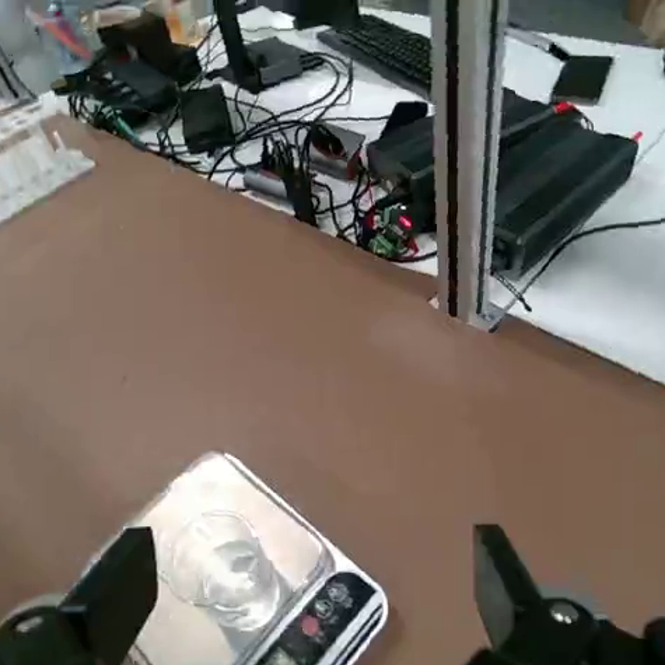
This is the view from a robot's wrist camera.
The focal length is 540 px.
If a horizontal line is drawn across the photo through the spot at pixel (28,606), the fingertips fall above it.
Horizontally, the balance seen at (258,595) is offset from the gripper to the left.
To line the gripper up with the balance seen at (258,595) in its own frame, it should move 2.2 inches left and 6.0 inches down.
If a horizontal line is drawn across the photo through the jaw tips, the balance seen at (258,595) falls below it.
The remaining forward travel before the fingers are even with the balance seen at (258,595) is 8.2 inches.
